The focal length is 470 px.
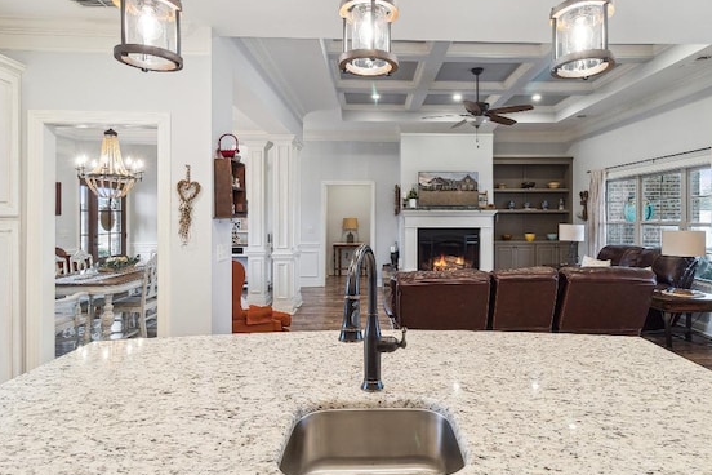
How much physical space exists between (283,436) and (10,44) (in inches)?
144

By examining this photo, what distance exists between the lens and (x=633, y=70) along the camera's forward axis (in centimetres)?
543

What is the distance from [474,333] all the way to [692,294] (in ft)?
13.5

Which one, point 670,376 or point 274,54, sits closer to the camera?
point 670,376

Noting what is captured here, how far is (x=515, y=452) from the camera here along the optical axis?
815 millimetres

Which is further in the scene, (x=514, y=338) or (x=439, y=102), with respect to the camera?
(x=439, y=102)

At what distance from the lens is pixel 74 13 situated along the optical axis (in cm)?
313

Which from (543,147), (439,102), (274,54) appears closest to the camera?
(274,54)

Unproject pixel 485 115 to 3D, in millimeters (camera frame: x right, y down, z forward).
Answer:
(1570, -1470, 5610)

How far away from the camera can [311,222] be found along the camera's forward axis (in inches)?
359

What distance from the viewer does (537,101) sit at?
712cm

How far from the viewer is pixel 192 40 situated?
325 centimetres

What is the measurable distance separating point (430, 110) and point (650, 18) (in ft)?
14.9

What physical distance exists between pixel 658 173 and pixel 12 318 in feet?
23.0

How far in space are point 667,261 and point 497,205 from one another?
3.63 meters

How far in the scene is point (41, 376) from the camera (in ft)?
4.20

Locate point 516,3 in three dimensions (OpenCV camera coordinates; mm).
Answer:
(999, -1452, 2896)

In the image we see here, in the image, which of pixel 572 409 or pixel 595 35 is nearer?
pixel 572 409

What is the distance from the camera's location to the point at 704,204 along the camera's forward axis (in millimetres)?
5256

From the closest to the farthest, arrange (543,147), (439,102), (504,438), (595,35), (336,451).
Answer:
(504,438)
(336,451)
(595,35)
(439,102)
(543,147)

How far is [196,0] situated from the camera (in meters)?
2.91

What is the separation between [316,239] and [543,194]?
4424 mm

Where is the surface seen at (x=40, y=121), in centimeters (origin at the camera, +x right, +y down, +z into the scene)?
(-212, -77, 325)
